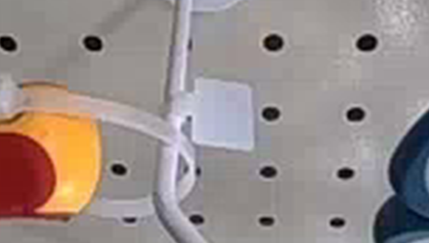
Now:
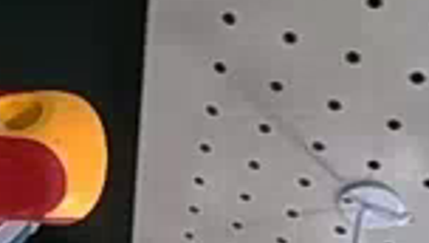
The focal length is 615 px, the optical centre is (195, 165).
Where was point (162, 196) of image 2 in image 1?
out of view
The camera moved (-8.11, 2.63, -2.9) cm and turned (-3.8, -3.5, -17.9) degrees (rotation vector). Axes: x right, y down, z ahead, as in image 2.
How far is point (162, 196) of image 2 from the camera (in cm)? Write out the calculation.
Same point in image 1: out of view, so can't triangulate
Depth by eye ~ 38.7 cm
